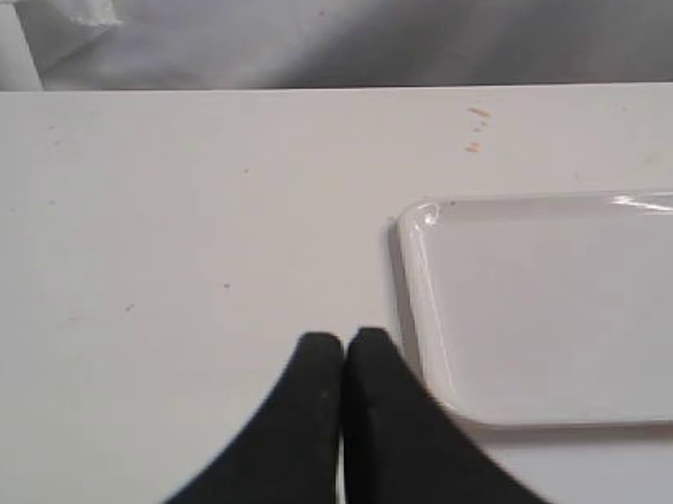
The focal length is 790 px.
How far in the gripper's pointing direction does the white rimmed tray at column 625, row 307 lie beyond the fingertips? Report lengths in inches. Number only.
11.2
Which way is the white rimmed tray at column 625, row 307 from the fingertips, left or right, and how far? Report lengths in inches.
right 6.1
